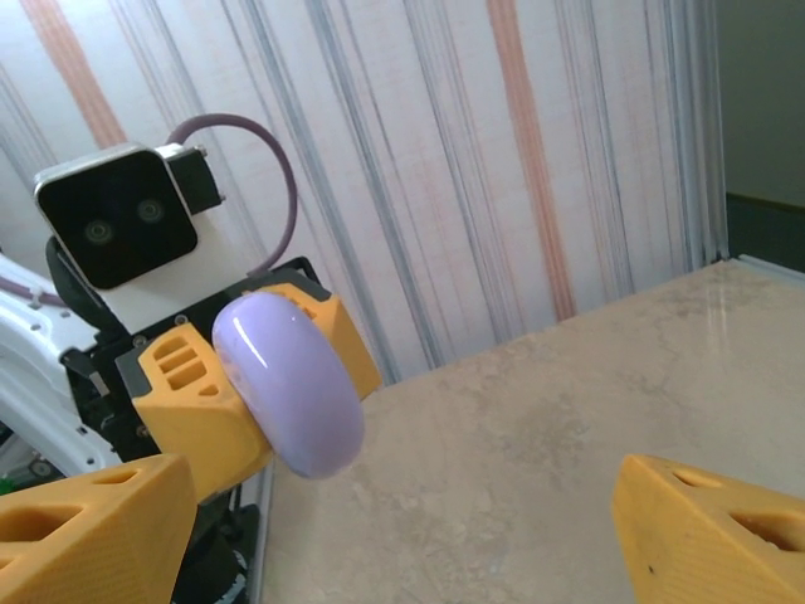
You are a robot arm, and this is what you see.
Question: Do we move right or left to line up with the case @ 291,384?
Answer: Left

